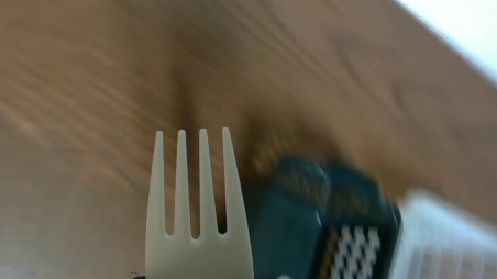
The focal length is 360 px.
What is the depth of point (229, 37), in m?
0.352
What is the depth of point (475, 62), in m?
0.464
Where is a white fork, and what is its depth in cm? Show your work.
Position in the image: (198, 268)
Opposite edges: (145, 252), (250, 246)
Size in pixels = √((250 - 145)² + (252 - 246)²) = 105 px
True size ≈ 2.7 cm
Distance from the camera = focal length × true size / size in pixels = 360 × 2.7 / 105 = 9.3 cm
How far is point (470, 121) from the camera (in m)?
0.453
